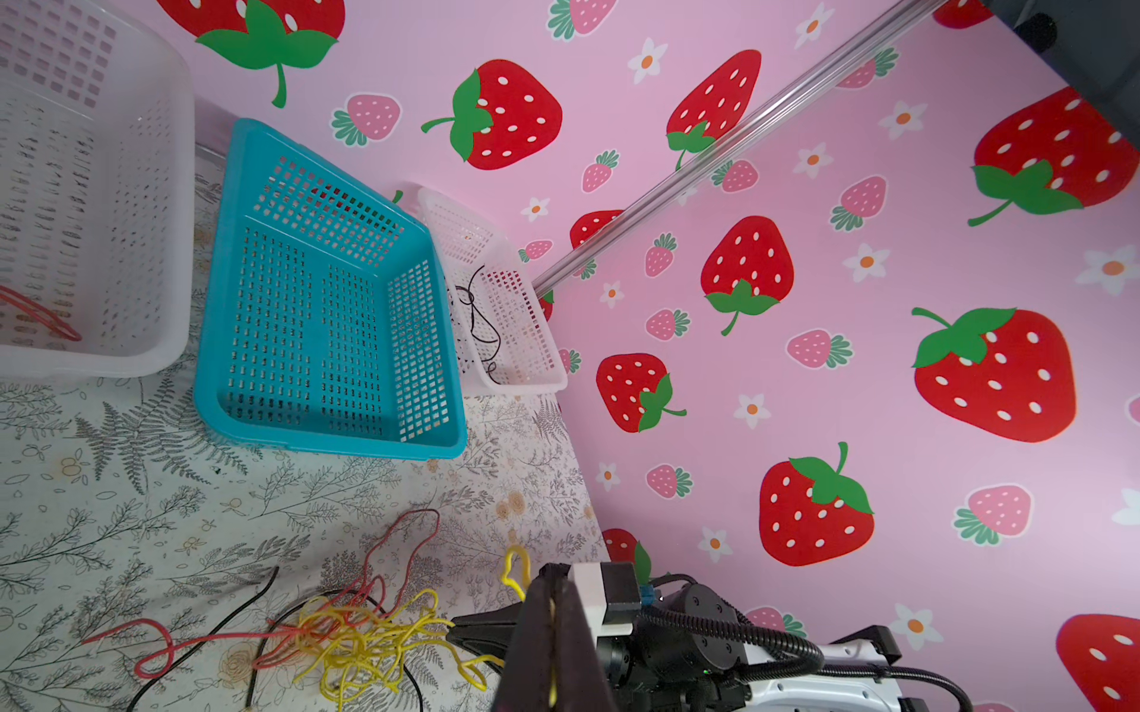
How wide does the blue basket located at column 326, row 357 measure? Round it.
27cm
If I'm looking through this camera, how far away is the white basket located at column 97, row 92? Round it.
39cm
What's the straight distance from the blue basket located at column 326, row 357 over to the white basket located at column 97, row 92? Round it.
31cm
